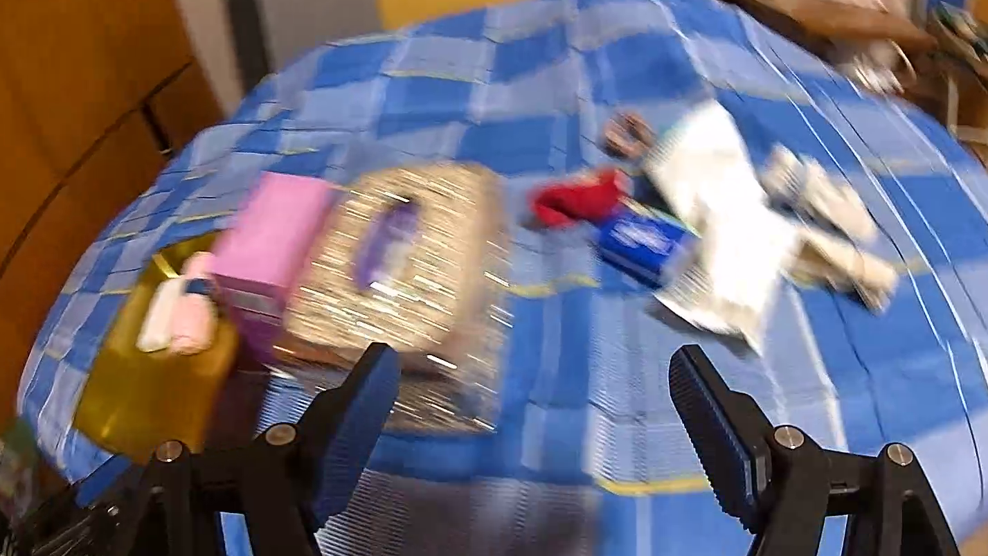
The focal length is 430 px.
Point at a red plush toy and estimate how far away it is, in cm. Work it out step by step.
Location: (588, 199)
Endpoints: (535, 215), (628, 188)
Span in the image = sqrt((628 - 535)**2 + (215 - 188)**2) = 97 px
Real span ~ 8.6 cm
Distance = focal length * real span / span in the image = 430 * 8.6 / 97 = 38.1 cm
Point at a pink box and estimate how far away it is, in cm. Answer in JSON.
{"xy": [261, 258], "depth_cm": 22.4}
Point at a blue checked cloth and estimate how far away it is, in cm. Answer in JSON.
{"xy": [577, 523], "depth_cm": 19.8}
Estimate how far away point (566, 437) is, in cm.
23.2
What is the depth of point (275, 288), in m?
0.217
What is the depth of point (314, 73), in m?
0.722
